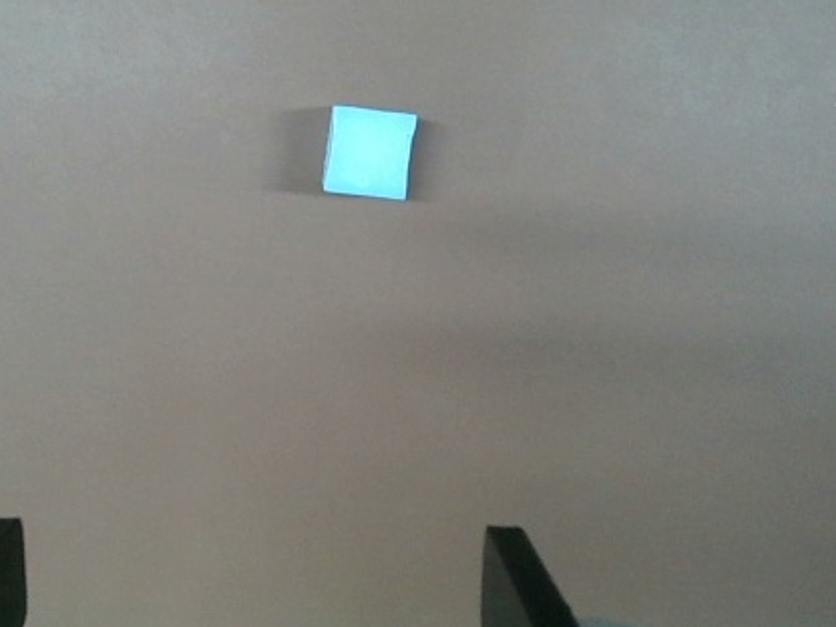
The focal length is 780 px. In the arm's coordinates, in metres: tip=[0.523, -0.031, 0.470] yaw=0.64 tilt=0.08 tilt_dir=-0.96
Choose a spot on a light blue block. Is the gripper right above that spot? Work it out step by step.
Light blue block: pixel (370, 141)
Going straight down, the gripper lands at: (292, 257)
Error right in the picture ≈ 0.060 m
Error up in the picture ≈ 0.090 m
Picture right, in the arm's axes = (cos(yaw), sin(yaw)) = (cos(0.64), sin(0.64)) = (0.802, 0.597)
Picture up, in the arm's axes = (-sin(yaw), cos(yaw)) = (-0.597, 0.802)
Move = error right × picture right + error up × picture up = 0.060 × (0.802, 0.597) + 0.090 × (-0.597, 0.802) = (-0.006, 0.108) m
New position = tip + move = (0.523, -0.031) + (-0.006, 0.108) = (0.517, 0.077) m
Distance to move = √((-0.006)² + 0.108²) = 0.108 m
Lined up (within 0.02 m)? 0.108 ≥ 0.02, so no
